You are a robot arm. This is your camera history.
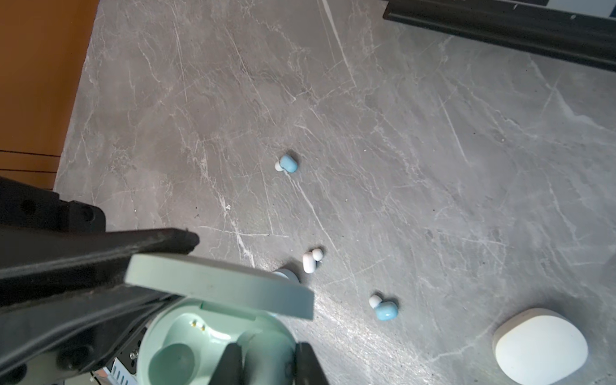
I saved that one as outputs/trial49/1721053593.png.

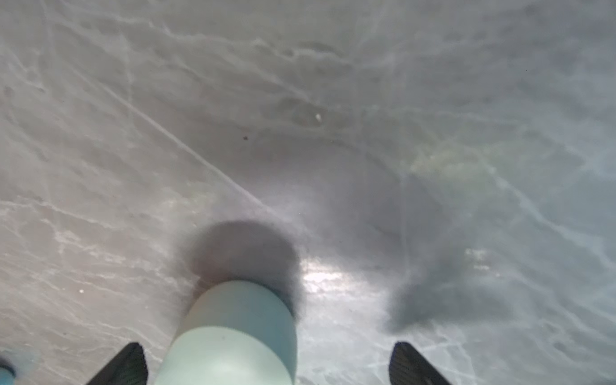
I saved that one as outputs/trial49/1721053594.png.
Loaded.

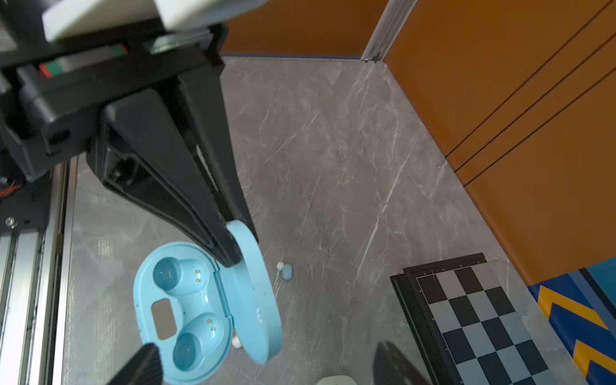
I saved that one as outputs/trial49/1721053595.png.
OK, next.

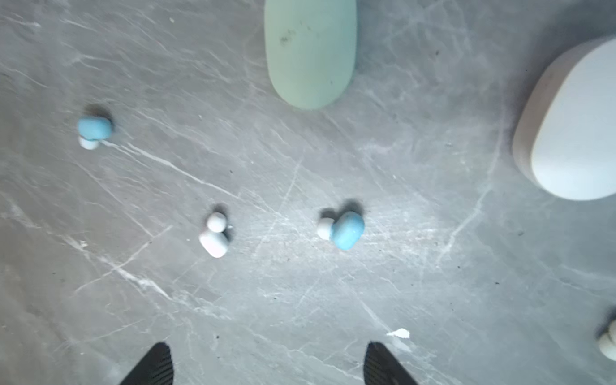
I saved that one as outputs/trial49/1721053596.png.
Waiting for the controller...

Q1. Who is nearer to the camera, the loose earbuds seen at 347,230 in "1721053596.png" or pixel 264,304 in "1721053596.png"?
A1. The loose earbuds seen at 347,230 in "1721053596.png".

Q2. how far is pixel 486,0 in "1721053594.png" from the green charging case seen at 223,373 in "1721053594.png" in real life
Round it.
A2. 11 centimetres.

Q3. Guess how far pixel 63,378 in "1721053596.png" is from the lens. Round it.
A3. 30 centimetres.

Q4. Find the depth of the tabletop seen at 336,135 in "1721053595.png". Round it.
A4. 63 centimetres.

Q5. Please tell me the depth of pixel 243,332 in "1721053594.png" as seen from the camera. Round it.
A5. 9 centimetres.

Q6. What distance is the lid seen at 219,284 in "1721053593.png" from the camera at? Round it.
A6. 8 centimetres.

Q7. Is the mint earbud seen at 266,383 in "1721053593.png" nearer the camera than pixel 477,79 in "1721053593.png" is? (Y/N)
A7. Y.

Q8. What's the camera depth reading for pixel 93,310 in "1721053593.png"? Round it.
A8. 8 centimetres.

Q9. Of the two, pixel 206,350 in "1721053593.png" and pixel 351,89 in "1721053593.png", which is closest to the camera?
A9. Pixel 206,350 in "1721053593.png".

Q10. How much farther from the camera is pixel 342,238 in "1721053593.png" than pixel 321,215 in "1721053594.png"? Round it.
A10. 24 centimetres.

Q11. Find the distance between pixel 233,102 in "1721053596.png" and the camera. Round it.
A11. 17 centimetres.

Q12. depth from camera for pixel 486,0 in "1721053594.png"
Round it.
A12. 7 centimetres.

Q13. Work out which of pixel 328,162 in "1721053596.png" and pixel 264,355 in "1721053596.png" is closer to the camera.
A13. Pixel 328,162 in "1721053596.png".

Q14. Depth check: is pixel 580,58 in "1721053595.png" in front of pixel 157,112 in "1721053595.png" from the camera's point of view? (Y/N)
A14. N.

